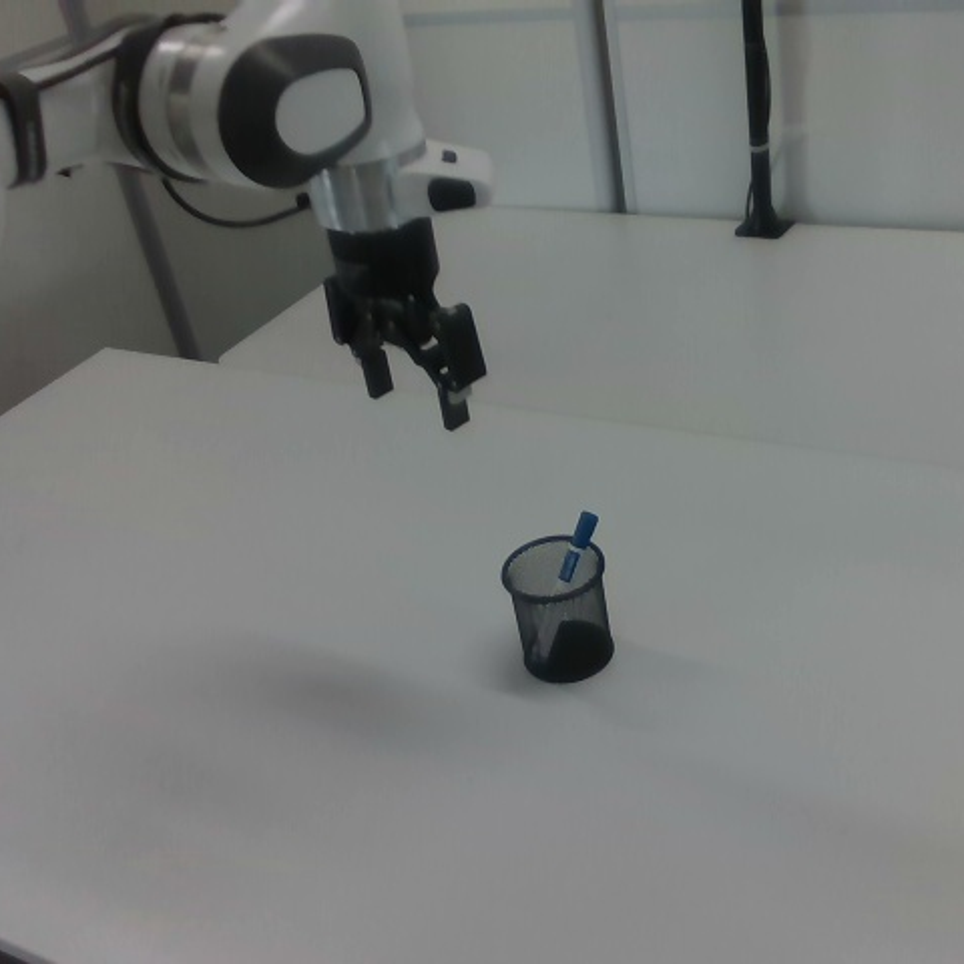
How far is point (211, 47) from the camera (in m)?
0.72
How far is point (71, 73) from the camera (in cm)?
74.2
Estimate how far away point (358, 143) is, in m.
0.80
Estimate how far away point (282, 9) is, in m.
0.73
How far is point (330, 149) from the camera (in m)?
0.76
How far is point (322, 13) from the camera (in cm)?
74.7
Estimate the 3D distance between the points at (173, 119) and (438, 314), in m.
0.22
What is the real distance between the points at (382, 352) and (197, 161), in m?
0.26
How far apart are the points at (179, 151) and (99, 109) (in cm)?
6.1
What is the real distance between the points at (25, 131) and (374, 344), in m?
0.32
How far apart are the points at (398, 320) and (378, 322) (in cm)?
3.2
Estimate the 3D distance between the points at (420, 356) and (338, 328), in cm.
10.5
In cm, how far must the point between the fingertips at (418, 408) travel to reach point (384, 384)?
4.4
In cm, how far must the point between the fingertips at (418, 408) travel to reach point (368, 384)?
4.8
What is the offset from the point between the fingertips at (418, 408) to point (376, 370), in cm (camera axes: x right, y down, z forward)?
-3.6, -3.1, 1.2
